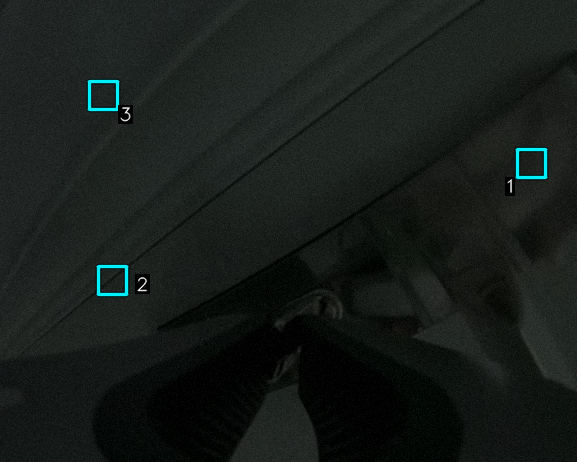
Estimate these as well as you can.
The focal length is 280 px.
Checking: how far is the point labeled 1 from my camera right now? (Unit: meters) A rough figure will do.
0.10
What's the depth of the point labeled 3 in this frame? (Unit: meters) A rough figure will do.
0.22
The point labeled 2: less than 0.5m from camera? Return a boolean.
True
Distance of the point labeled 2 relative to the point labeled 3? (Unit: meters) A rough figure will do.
0.18
